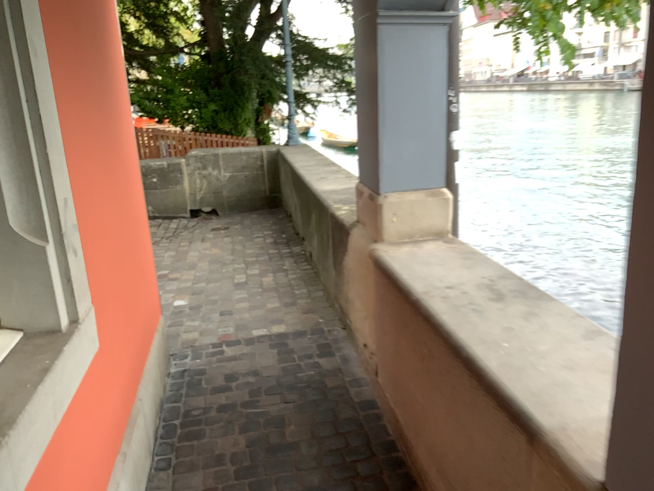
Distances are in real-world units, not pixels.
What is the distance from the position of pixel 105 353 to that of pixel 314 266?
8.18 feet

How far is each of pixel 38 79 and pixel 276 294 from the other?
264cm

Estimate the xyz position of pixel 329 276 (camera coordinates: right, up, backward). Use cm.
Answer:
(5, -19, -345)

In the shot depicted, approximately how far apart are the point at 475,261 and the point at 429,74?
886mm

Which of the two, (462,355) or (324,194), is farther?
(324,194)

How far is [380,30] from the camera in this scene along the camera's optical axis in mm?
2258

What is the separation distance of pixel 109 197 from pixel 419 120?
1344mm

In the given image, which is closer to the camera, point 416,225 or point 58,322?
point 58,322

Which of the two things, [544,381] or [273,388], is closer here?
[544,381]

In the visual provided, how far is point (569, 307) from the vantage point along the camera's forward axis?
1.72 meters

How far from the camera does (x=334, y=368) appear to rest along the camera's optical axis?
279cm

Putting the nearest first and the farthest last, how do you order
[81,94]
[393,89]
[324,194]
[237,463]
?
[81,94], [237,463], [393,89], [324,194]

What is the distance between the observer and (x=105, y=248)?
6.13 ft

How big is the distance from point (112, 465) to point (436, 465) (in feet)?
3.33

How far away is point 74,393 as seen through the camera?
4.72 feet

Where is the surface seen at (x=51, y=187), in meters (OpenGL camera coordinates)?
(-0.71, 0.16, -1.45)

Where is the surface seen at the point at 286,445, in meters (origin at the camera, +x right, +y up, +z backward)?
(-0.14, -0.80, -2.20)

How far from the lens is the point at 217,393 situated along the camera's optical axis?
2602mm

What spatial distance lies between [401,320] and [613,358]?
749mm

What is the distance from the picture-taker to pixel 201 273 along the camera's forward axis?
447cm

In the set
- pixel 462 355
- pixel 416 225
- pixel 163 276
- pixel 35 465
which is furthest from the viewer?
pixel 163 276

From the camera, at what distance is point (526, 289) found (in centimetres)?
185

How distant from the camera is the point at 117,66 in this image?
2375 mm
